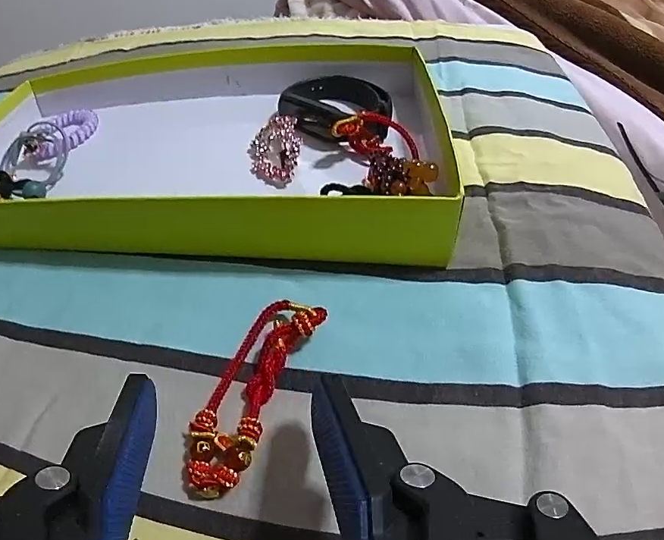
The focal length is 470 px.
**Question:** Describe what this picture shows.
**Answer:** A gripper with blue-padded fingers is around a red braided bracelet with gold details on a striped cloth, in front of a shallow lime green box holding other bracelets and bands.

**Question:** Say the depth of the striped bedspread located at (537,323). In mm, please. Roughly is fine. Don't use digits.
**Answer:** One hundred sixty-one millimetres.

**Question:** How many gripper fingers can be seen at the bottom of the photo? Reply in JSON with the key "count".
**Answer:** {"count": 2}

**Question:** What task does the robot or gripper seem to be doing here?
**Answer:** It seems to be picking up or putting down a piece of jewellery, perhaps to sort it into the box.

